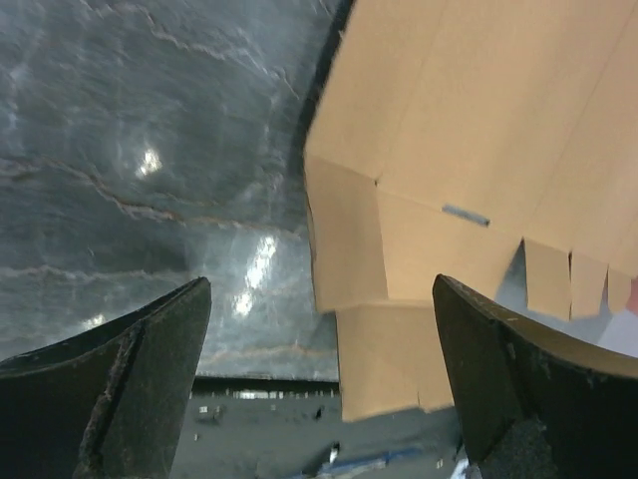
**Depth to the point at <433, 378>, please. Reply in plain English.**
The camera is separated from the point at <433, 378> by 23.6cm.

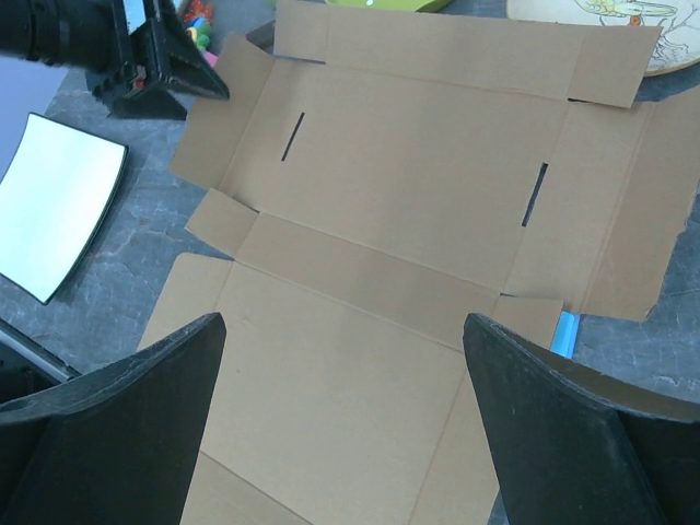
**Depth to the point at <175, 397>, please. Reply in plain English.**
The camera is separated from the point at <175, 397> by 10.9cm.

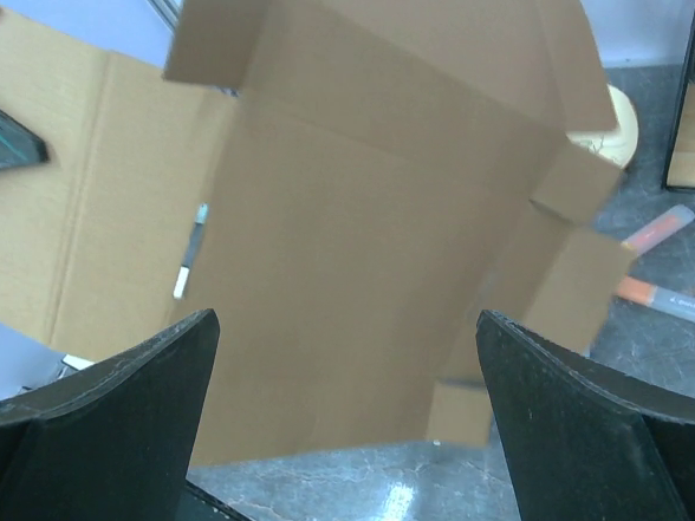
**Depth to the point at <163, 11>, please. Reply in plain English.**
The camera is separated from the point at <163, 11> by 88.6cm.

